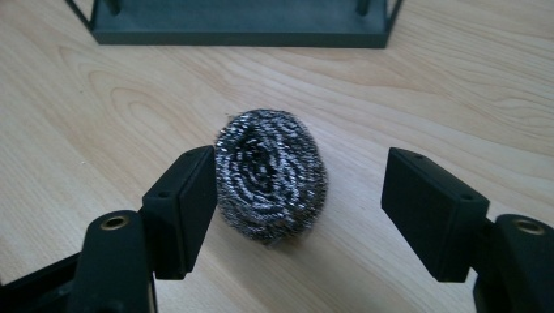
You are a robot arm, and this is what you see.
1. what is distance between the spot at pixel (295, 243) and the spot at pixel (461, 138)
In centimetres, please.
They're about 11.9 cm apart.
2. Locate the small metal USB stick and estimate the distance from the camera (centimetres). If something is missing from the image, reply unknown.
unknown
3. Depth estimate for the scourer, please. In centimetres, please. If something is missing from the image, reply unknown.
Somewhere near 13.1 cm.
